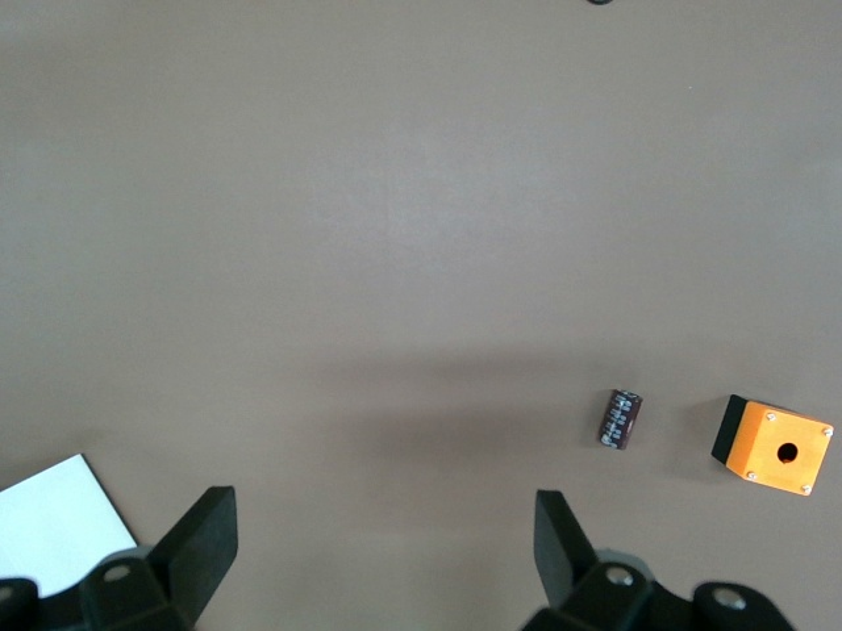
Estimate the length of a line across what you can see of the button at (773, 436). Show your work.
Physical size ≈ 8.0 cm
Edge pixels: (760, 483), (782, 409)
Apparent size = √((782 - 760)² + (483 - 409)²) = 77 px
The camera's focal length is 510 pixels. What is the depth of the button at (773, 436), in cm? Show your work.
Depth = focal length · physical size / apparent size = 510 · 8.0 / 77 = 53.0 cm
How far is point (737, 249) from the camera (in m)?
0.557
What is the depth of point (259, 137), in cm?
56.3
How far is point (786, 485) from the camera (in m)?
0.518
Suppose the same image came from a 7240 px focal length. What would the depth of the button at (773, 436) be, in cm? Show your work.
Depth = focal length · physical size / apparent size = 7240 · 8.0 / 77 = 752.2 cm
